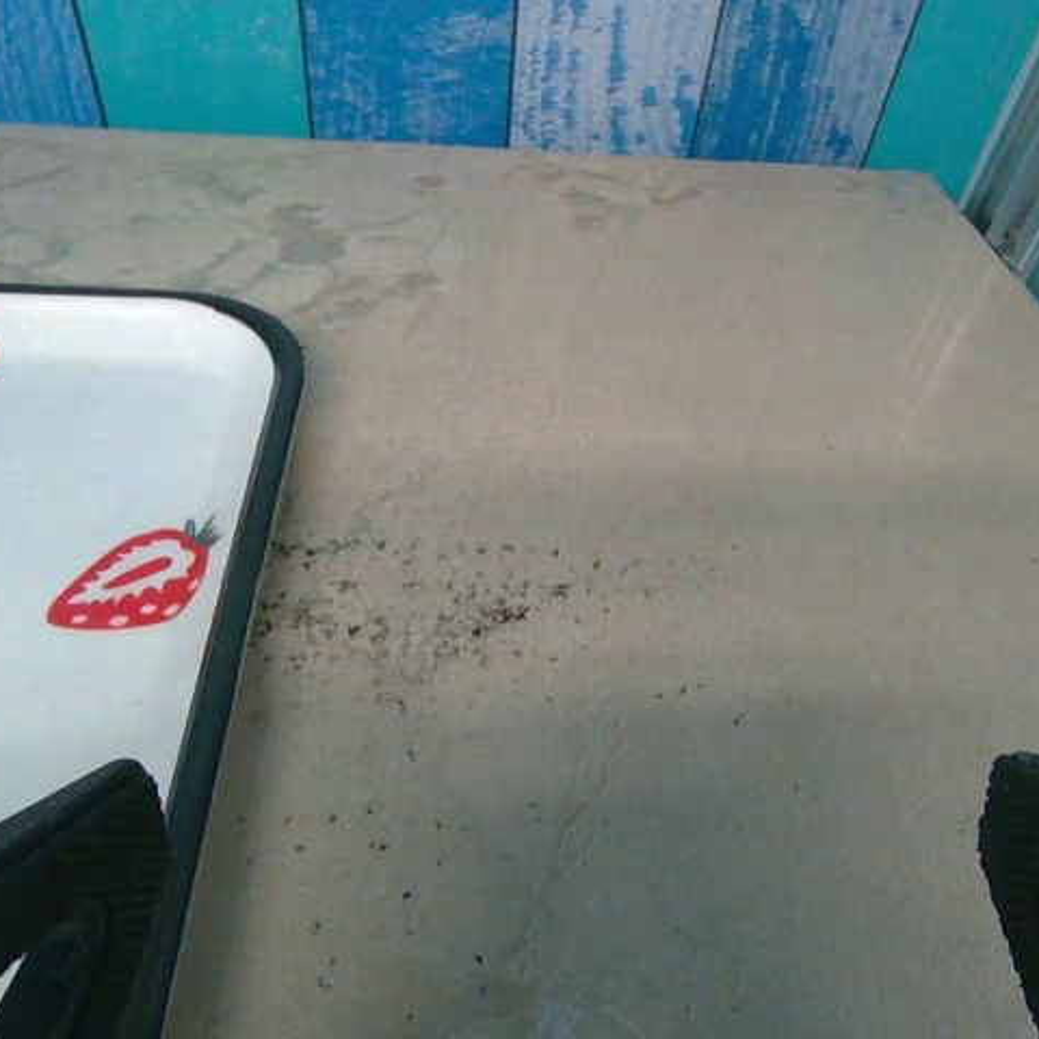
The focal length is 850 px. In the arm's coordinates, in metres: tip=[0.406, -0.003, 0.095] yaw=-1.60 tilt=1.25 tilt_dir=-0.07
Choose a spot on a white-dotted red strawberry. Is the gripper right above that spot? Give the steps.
White-dotted red strawberry: at (148, 579)
Where the gripper would land: (519, 1012)
Error right in the image ~ -0.098 m
Error up in the image ~ 0.093 m
Image right, in the arm's axes = (cos(yaw), sin(yaw)) = (cos(-1.60), sin(-1.60)) = (-0.029, -1.000)
Image up, in the arm's axes = (-sin(yaw), cos(yaw)) = (1.000, -0.029)
Move = error right * image right + error up * image up = -0.098 * (-0.029, -1.000) + 0.093 * (1.000, -0.029) = (0.096, 0.095) m
Goal = tip + move = (0.406, -0.003) + (0.096, 0.095) = (0.502, 0.092) m
Length of the move = sqrt(0.096**2 + 0.095**2) = 0.135 m
Lined up (within 0.02 m)? 0.135 >= 0.02, so no
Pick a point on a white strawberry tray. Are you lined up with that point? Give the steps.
White strawberry tray: at (74, 449)
Where the gripper would land: (519, 1012)
Error right in the image ~ -0.133 m
Error up in the image ~ 0.137 m
Image right, in the arm's axes = (cos(yaw), sin(yaw)) = (cos(-1.60), sin(-1.60)) = (-0.029, -1.000)
Image up, in the arm's axes = (-sin(yaw), cos(yaw)) = (1.000, -0.029)
Move = error right * image right + error up * image up = -0.133 * (-0.029, -1.000) + 0.137 * (1.000, -0.029) = (0.141, 0.129) m
Goal = tip + move = (0.406, -0.003) + (0.141, 0.129) = (0.547, 0.126) m
Length of the move = sqrt(0.141**2 + 0.129**2) = 0.191 m
Lined up (within 0.02 m)? 0.191 >= 0.02, so no
